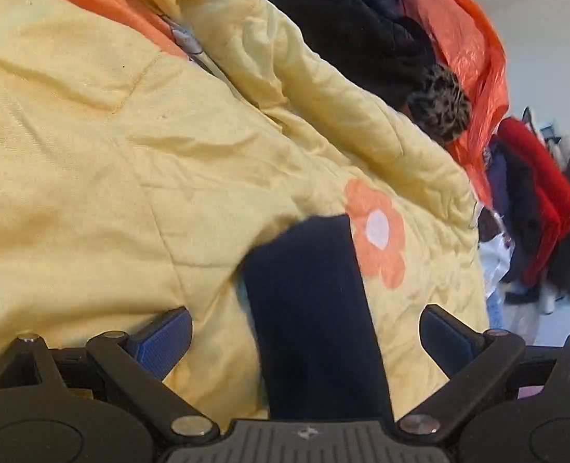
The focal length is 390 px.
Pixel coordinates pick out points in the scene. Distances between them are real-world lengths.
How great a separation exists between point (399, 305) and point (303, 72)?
188mm

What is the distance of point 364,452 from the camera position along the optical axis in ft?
0.17

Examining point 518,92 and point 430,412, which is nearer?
point 430,412

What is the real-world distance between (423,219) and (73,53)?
0.34 m

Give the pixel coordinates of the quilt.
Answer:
(52, 163)

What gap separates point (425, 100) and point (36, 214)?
0.49m

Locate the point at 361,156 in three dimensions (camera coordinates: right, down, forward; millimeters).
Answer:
(63, -62, 313)

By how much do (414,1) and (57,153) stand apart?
2.330ft

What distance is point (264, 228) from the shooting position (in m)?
0.19

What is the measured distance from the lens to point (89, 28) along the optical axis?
0.416ft

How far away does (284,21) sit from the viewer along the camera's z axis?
0.760 feet

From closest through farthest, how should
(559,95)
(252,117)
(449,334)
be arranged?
(449,334) < (252,117) < (559,95)

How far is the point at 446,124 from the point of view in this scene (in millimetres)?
514

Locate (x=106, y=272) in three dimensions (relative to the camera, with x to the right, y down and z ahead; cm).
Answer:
(-5.9, 1.4, 11.8)

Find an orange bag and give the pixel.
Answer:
[463,39]

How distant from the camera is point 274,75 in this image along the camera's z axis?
0.23 metres

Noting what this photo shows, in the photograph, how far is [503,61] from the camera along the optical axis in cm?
61.5

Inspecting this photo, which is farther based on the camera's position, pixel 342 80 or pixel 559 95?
pixel 559 95

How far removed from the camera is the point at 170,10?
0.608 feet
